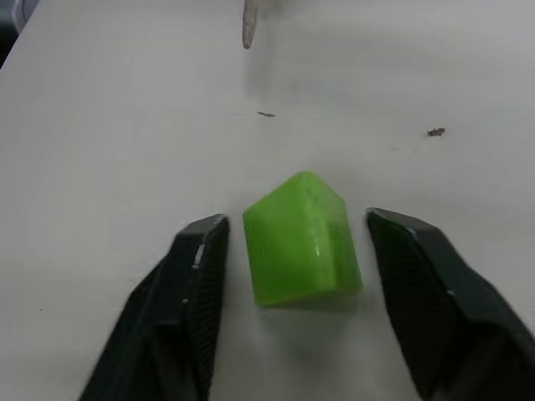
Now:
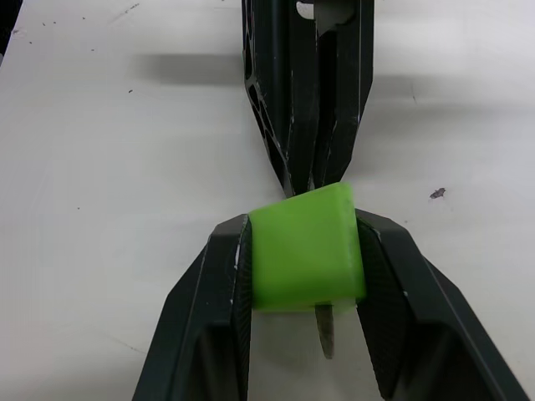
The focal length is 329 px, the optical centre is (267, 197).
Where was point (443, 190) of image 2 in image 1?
[442, 130]
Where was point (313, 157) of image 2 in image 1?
moved
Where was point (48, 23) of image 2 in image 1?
out of view
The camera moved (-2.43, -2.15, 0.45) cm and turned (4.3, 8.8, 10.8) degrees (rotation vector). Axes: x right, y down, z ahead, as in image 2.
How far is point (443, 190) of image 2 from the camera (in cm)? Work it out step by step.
Match in image 1: (442, 130)
Lens distortion: small
Without the rotation = (442, 130) rotated by (-4.3, -8.8, -10.8) degrees = (368, 134)
Parallax in x = 368 - 443 = -75 px
Pixels from centre = 368 - 267 = 101 px
Depth = (focal length · move right - pixels from centre · move ahead) / parallax = (329 · (-2.43) - 101 · 0.45) / (-75) = (-799.47 - 45.45) / (-75) = -844.92 / (-75) = 11.3 cm
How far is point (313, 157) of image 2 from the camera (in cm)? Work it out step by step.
Match in image 1: it moved, so can't triangulate
Estimated depth ≈ 9.6 cm
